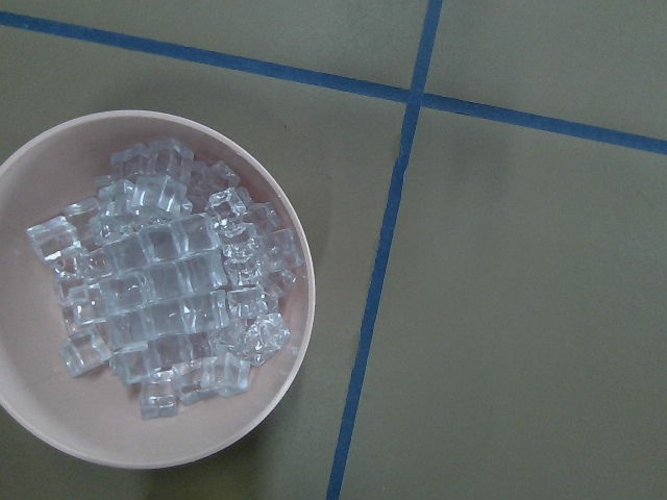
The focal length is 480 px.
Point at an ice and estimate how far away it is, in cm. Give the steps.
Location: (84, 351)
Edge pixels: (65, 360), (103, 340)
Apparent span = sqrt((103 - 65)**2 + (360 - 340)**2) = 43 px
Physical span ~ 2.9 cm
Depth = focal length * physical span / apparent span = 480 * 2.9 / 43 = 32.4 cm
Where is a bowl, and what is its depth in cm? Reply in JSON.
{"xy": [87, 416], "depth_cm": 30.8}
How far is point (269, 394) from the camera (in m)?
0.286
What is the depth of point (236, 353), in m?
0.319
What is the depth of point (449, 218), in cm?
36.1
